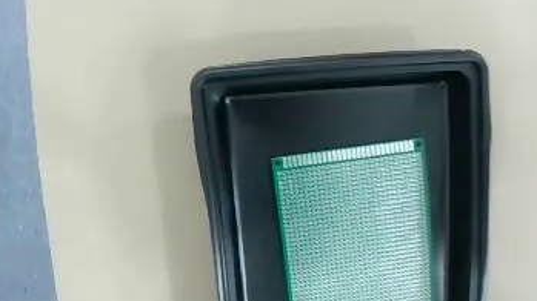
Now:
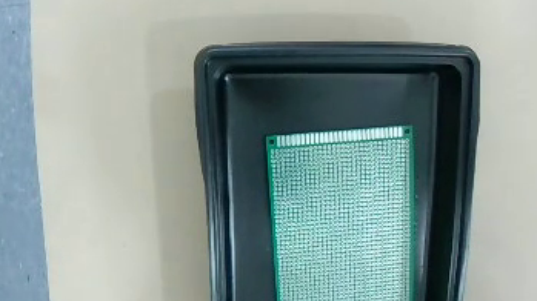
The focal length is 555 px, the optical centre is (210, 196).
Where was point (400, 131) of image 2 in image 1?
[411, 144]
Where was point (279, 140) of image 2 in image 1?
[285, 161]
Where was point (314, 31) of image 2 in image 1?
[315, 47]
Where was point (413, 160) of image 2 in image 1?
[426, 174]
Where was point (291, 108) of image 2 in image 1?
[295, 127]
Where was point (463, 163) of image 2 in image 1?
[477, 173]
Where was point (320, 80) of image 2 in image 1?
[324, 97]
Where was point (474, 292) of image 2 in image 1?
out of view
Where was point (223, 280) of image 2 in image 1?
out of view
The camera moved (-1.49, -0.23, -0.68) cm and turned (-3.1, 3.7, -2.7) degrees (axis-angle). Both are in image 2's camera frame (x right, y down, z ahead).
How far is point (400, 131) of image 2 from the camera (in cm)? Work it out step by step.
Match in image 1: (411, 144)
Lens distortion: too large to triangulate
Depth by eye ≈ 28.2 cm
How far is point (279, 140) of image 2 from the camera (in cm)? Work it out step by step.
Match in image 1: (285, 161)
Lens distortion: small
With the camera's turn undone = (285, 161) rotated by (3.1, -3.7, 2.7) degrees = (251, 134)
Disparity in x = 251 - 279 = -28 px
Pixels from centre = 251 - 210 = 41 px
Depth = (focal length × move right - pixels from centre × move ahead) / disparity = (555 × (-1.49) - 41 × (-0.68)) / (-28) = (-826.95 - (-27.88)) / (-28) = -799.07 / (-28) = 28.5 cm
